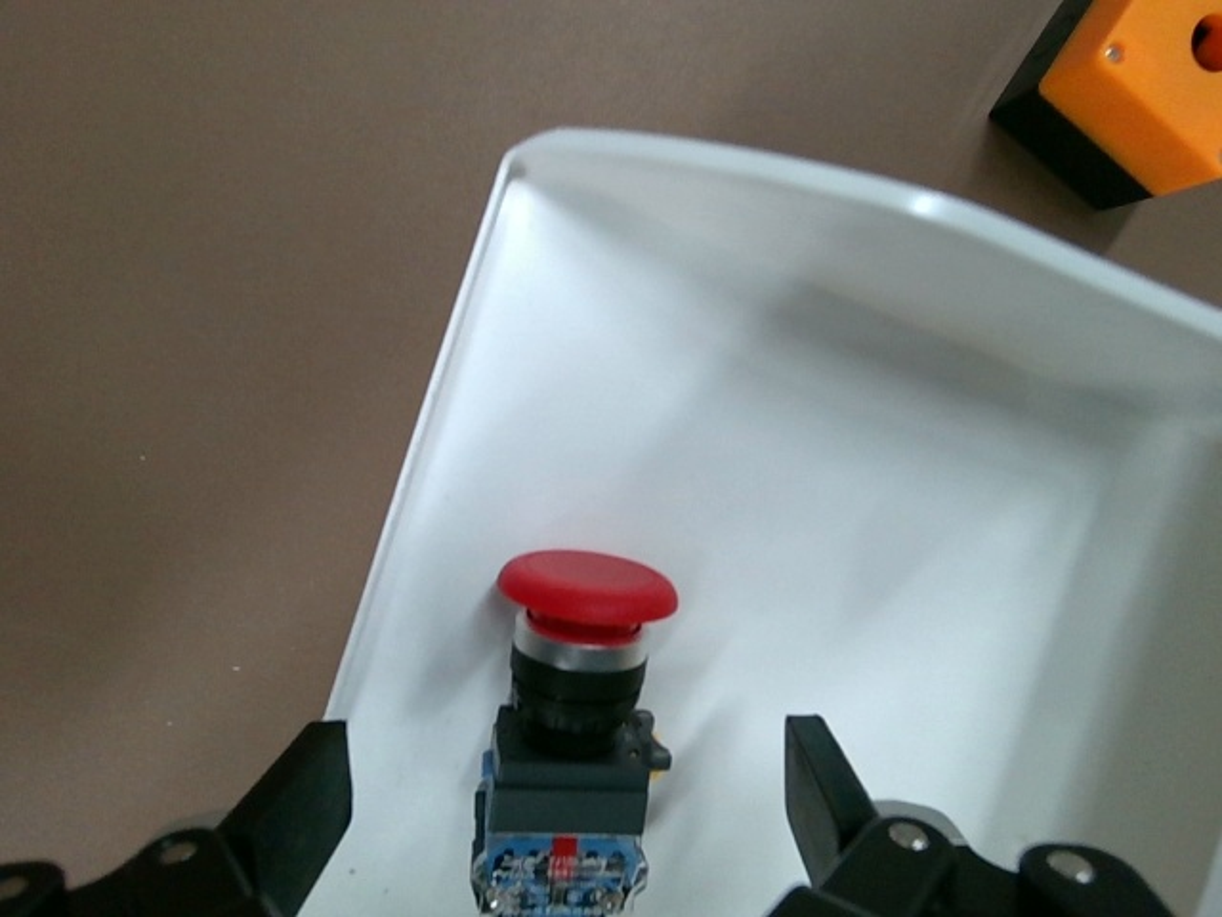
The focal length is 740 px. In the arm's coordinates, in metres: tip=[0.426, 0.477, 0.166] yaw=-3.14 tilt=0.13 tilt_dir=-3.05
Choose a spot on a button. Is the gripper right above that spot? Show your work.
Button: at (571, 728)
Going straight down, the gripper lands at: (566, 730)
Error right in the image ~ 0.000 m
Error up in the image ~ 0.008 m
Image right, in the arm's axes = (cos(yaw), sin(yaw)) = (cos(-3.14), sin(-3.14)) = (-1.000, -0.002)
Image up, in the arm's axes = (-sin(yaw), cos(yaw)) = (0.002, -1.000)
Move = error right * image right + error up * image up = 0.000 * (-1.000, -0.002) + 0.008 * (0.002, -1.000) = (0.000, -0.008) m
Goal = tip + move = (0.426, 0.477) + (0.000, -0.008) = (0.426, 0.469) m
Distance to move = sqrt(0.000**2 + (-0.008)**2) = 0.008 m
Lined up (within 0.02 m)? 0.008 < 0.02, so yes
